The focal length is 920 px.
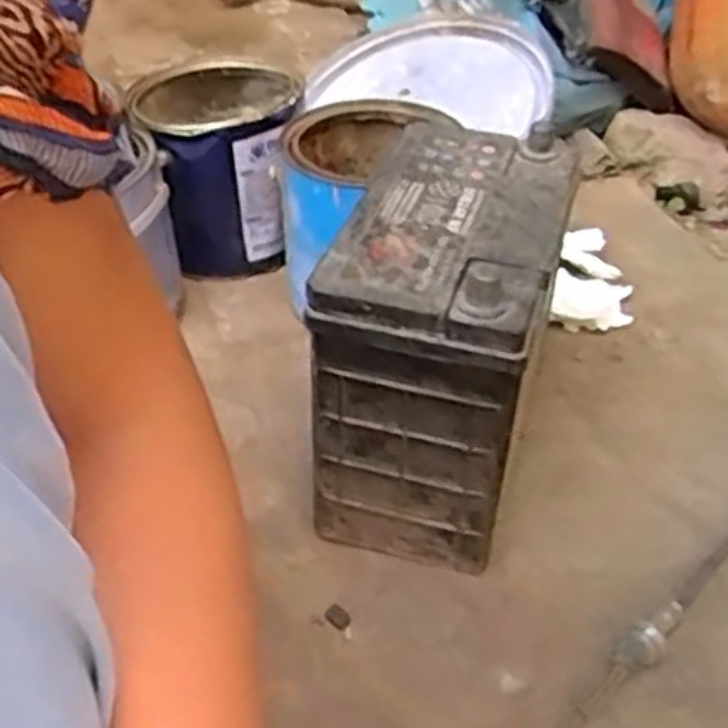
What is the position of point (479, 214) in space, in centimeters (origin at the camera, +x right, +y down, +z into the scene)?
(7.1, -9.2, 57.3)

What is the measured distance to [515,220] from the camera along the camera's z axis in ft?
1.850

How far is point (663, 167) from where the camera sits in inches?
39.78

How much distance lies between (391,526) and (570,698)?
150 mm

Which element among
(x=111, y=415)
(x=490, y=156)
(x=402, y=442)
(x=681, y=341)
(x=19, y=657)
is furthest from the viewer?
(x=681, y=341)

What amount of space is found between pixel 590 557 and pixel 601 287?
0.302 m

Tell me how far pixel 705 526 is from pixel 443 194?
293 millimetres

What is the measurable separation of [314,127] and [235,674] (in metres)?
0.648

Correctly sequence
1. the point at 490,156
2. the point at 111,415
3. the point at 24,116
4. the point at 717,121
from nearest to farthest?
the point at 24,116, the point at 111,415, the point at 490,156, the point at 717,121

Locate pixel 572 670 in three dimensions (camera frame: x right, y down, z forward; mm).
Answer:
(124, 183, 551)

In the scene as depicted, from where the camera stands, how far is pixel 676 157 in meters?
1.011

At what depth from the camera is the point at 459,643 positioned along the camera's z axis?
0.570 meters

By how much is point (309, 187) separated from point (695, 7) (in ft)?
1.604

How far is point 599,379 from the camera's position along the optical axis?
0.762m

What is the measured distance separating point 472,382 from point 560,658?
185 millimetres

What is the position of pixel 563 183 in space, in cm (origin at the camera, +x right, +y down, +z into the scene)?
(13.0, -11.8, 60.8)

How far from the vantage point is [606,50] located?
3.216 ft

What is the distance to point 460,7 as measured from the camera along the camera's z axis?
1106 millimetres

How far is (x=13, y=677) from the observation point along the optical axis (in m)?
0.203

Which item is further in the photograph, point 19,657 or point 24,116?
point 19,657

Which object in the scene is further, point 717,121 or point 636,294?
point 717,121

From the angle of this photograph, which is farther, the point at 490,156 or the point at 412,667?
the point at 490,156

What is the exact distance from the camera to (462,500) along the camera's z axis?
56.7 cm
